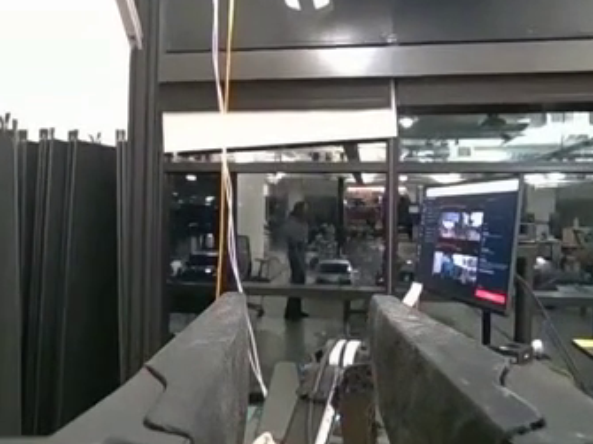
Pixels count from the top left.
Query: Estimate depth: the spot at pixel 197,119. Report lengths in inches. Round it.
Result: Approximately 143 inches.
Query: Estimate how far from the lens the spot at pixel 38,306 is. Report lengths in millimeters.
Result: About 2719 millimeters.
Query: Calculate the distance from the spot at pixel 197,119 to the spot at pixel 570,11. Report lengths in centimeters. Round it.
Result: Roughly 232 centimeters.
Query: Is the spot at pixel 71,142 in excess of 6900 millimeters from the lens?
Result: no
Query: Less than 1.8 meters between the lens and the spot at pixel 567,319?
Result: no
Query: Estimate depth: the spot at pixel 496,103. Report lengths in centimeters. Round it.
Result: 356 centimeters from the camera.
